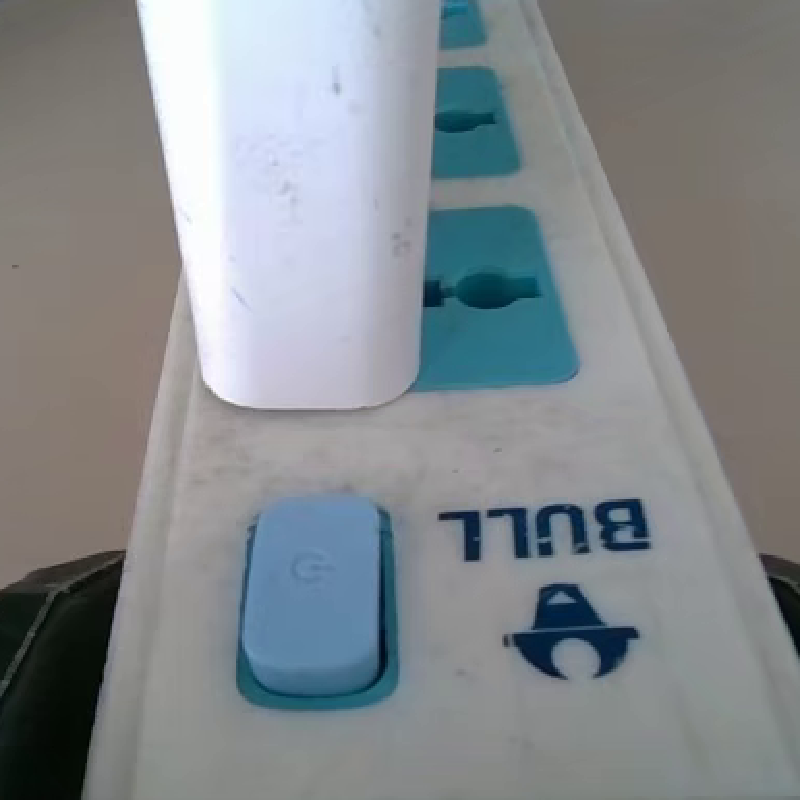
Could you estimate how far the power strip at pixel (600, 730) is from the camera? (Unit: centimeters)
Approx. 6.4 centimeters
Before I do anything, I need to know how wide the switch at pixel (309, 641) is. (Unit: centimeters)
Approx. 1.2 centimeters
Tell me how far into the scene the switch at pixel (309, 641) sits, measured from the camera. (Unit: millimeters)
Approx. 68 millimeters
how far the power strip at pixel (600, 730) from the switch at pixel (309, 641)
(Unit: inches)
Approx. 1.0 inches
